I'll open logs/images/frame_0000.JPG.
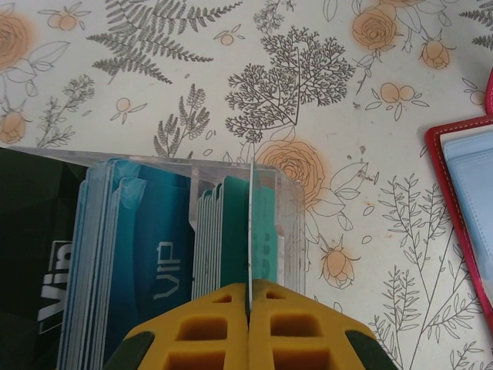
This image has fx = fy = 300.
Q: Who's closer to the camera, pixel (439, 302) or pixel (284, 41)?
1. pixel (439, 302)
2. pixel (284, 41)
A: 1
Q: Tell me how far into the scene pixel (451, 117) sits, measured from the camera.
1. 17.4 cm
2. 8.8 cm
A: 1
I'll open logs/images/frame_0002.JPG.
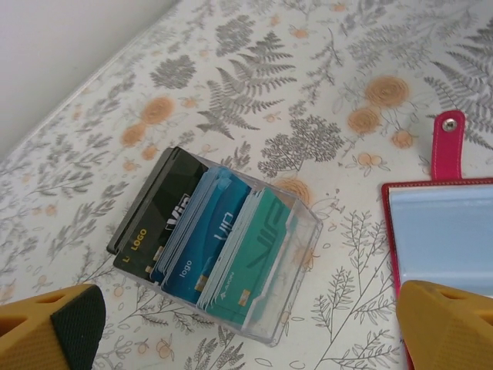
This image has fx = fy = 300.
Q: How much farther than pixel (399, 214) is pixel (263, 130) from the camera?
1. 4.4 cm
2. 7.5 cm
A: 2
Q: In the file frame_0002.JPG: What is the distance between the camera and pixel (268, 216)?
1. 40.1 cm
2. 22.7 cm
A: 2
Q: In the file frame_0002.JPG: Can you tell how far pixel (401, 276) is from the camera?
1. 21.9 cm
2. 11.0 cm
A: 1
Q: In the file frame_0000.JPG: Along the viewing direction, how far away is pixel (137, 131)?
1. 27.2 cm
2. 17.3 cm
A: 2
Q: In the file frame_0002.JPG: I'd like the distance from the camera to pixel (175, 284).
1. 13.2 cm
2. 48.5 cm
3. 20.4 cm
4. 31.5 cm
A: 3
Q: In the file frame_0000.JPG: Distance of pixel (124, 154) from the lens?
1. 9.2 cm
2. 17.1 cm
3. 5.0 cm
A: 2
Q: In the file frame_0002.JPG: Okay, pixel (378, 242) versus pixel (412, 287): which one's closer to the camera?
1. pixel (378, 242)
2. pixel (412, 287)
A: 2
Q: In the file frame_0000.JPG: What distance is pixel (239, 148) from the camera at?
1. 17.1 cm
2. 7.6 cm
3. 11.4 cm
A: 1
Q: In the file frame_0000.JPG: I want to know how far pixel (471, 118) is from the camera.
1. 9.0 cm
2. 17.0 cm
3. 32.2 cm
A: 2
